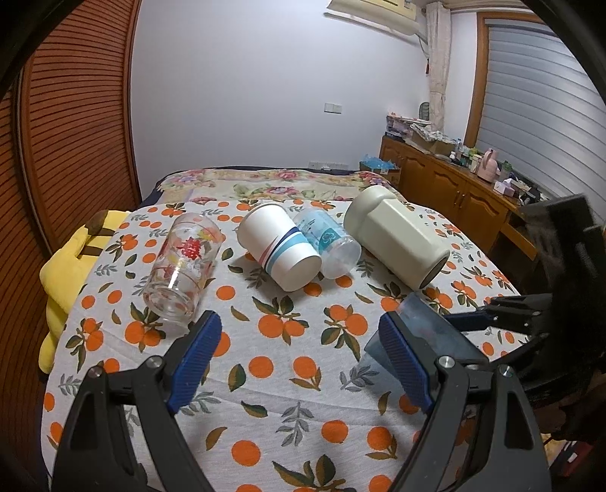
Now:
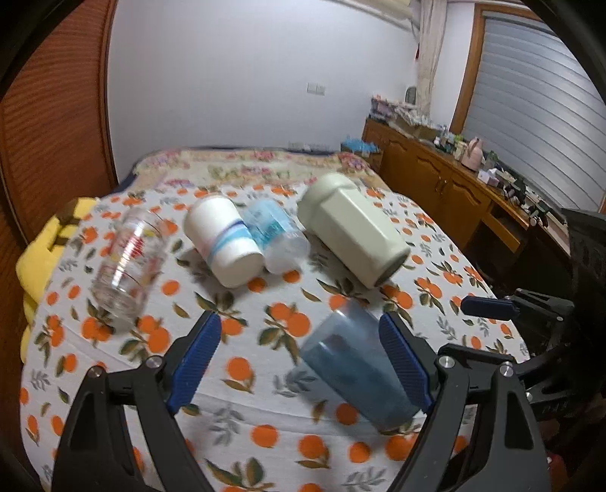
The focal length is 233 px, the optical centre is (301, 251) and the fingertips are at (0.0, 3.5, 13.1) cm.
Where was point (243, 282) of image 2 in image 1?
[302, 286]
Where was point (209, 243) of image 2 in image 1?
[267, 248]
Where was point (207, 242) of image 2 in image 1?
[265, 247]
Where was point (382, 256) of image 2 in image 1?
[428, 258]
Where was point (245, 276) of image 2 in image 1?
[304, 280]
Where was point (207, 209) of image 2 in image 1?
[262, 216]
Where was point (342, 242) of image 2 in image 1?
[390, 248]
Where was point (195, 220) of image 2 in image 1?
[250, 226]
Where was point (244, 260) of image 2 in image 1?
[305, 263]
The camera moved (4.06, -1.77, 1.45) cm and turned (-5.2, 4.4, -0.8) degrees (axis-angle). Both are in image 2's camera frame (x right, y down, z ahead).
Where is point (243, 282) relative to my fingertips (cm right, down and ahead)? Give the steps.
Same point in image 1: (302, 286)
Lens distortion: small
Corrected for the turn = (302, 286) rotated by (5.2, -4.4, 0.8) degrees = (284, 265)
Disparity in x = 284 − 243 = 41 px
Pixels from centre = 284 − 301 = -17 px
Depth = (focal length × move right − pixels from centre × move ahead) ÷ disparity = (233 × 4.06 − (-17) × 1.45) ÷ 41 = (945.98 − (-24.65)) ÷ 41 = 970.63 ÷ 41 = 23.7 cm
Right of the camera ≈ -6.1 cm
Down from the camera ≈ 3.2 cm
From the fingertips = (right, down, depth) − fingertips = (-6.1, 3.2, 23.7) − (0.0, 3.5, 13.1) = (-6.1, -0.3, 10.6) cm
If I closed now, would that point be between the fingertips? no
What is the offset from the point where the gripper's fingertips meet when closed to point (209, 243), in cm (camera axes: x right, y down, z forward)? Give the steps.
Same point in image 1: (267, 248)
Lens distortion: too large to triangulate
Depth by eye ≈ 21.8 cm
Right of the camera ≈ -9.1 cm
Down from the camera ≈ -0.8 cm
From the fingertips = (right, down, depth) − fingertips = (-9.1, -0.8, 21.8) − (0.0, 3.5, 13.1) = (-9.1, -4.3, 8.7) cm
If I closed now, would that point be between the fingertips? no
